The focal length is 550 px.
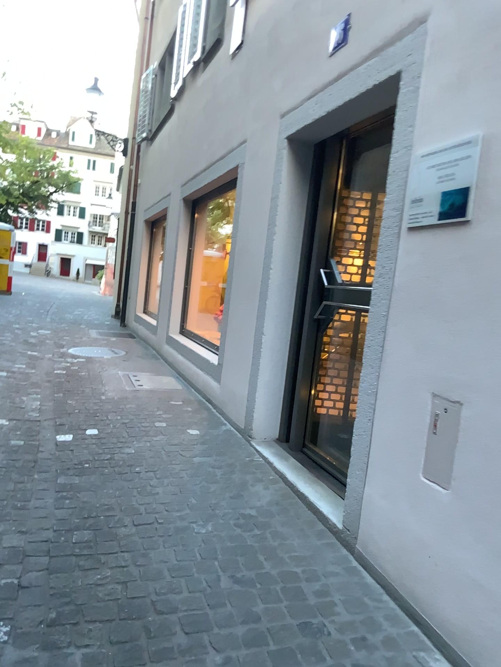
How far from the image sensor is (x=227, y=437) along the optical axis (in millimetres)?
3842

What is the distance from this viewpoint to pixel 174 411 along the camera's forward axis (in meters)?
4.38

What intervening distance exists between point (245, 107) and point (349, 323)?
6.91 feet

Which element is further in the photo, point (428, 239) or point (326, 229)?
point (326, 229)

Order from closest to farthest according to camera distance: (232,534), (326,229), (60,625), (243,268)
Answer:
(60,625), (232,534), (326,229), (243,268)

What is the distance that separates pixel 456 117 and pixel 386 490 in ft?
4.79

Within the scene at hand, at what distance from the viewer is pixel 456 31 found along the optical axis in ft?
6.76

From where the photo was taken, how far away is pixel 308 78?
11.2 feet

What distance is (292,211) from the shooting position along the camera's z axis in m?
3.70

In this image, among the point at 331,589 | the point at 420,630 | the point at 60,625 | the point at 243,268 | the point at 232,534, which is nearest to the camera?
the point at 60,625

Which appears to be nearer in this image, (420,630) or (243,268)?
(420,630)

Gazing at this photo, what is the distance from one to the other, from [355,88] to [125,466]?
2.39 m

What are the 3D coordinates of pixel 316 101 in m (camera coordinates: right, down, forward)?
(0.39, -1.33, 3.27)

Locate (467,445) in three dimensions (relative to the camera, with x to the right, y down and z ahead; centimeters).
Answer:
(71, 39, 182)

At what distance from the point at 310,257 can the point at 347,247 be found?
0.41 metres

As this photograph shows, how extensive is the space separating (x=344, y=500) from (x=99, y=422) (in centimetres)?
207

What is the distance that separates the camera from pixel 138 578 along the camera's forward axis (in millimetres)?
2080

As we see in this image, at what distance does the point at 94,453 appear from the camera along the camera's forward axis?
3.31 meters

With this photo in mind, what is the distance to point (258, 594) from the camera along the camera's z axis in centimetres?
205

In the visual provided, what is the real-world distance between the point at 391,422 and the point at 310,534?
2.34 feet

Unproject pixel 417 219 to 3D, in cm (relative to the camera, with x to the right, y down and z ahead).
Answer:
(67, -43, 221)

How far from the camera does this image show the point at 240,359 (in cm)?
418

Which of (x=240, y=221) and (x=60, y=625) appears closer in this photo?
(x=60, y=625)
